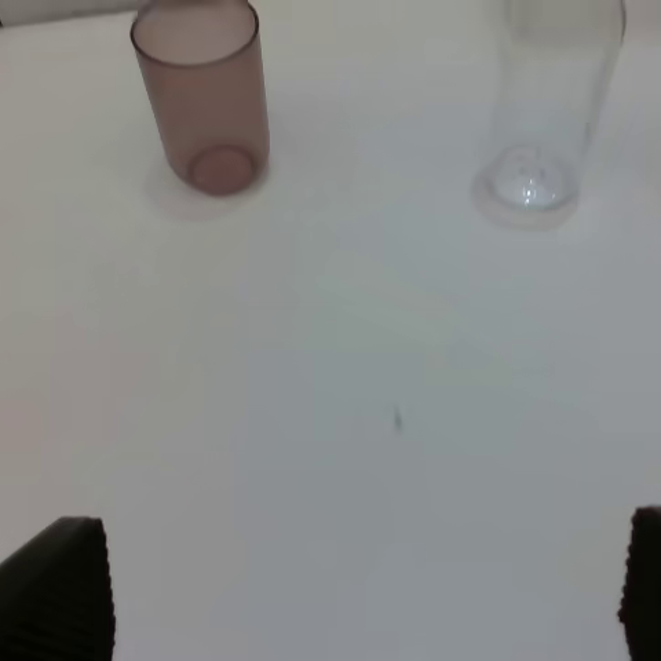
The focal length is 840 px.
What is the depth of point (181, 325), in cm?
44.4
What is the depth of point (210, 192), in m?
0.51
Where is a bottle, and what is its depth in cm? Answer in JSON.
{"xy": [543, 112], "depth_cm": 46.4}
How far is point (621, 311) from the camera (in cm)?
43.8
